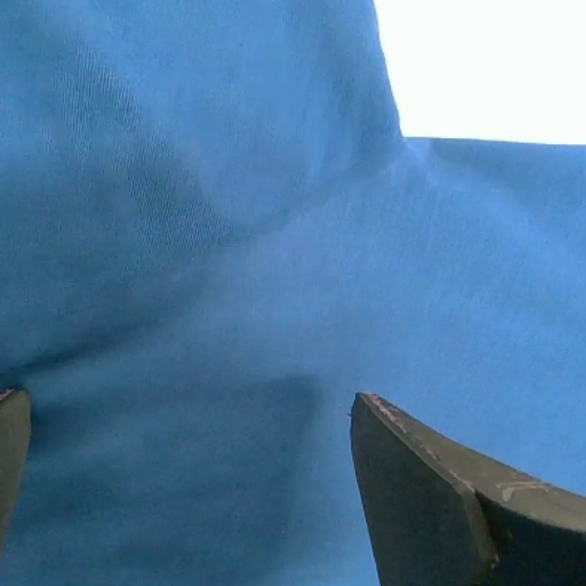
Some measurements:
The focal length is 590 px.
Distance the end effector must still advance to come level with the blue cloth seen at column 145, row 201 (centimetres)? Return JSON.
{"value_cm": 3.2}
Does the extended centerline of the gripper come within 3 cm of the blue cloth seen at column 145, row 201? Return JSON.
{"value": false}
